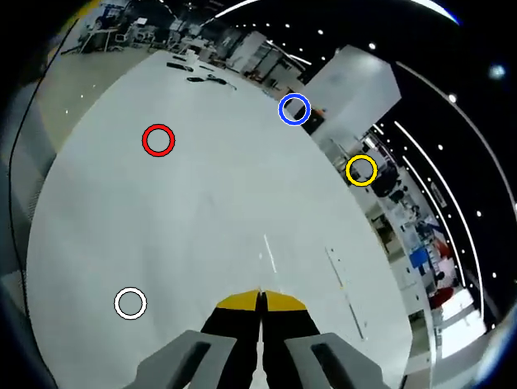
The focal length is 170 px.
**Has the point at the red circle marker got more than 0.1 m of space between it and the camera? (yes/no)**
Yes.

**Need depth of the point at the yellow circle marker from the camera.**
About 2.086 m.

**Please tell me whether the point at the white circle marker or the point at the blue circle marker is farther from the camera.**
The point at the blue circle marker.

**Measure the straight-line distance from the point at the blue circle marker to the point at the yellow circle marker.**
About 1.612 m.

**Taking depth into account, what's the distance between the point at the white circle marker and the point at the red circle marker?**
About 0.292 m.

